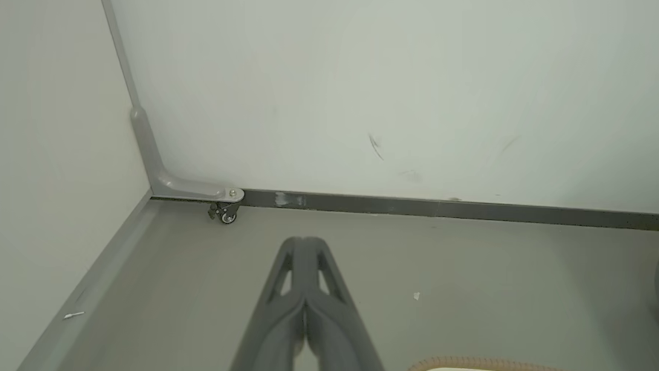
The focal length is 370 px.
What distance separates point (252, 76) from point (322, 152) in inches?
8.08

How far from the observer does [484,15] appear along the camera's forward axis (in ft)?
1.970

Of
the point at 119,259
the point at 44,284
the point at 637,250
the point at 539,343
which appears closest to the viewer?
the point at 44,284

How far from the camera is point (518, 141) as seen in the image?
726 millimetres

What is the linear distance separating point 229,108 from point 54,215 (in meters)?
0.352

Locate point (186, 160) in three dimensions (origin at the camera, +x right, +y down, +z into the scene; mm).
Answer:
(-317, -57, 792)

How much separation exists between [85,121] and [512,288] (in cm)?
79.7

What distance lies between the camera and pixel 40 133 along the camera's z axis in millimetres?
474

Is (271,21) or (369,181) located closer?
(271,21)

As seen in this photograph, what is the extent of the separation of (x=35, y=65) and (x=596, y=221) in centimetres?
108.6

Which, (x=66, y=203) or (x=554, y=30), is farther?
(x=554, y=30)

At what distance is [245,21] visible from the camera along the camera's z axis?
621mm

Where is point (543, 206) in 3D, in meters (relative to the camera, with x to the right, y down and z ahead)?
(0.471, 0.046, 0.815)

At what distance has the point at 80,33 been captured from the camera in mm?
535

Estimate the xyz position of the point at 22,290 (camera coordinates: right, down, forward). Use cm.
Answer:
(-41.5, 14.2, 45.6)

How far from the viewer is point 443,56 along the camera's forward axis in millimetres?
640

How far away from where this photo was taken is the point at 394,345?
1.886 ft

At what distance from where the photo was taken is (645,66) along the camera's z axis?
63.1 centimetres

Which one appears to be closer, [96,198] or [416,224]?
[96,198]

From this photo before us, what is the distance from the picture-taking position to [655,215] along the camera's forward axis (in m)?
0.817

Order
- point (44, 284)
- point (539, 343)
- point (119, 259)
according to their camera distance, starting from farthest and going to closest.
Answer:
1. point (119, 259)
2. point (539, 343)
3. point (44, 284)

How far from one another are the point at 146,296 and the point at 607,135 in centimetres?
91.3

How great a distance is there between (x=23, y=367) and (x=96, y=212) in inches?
9.85
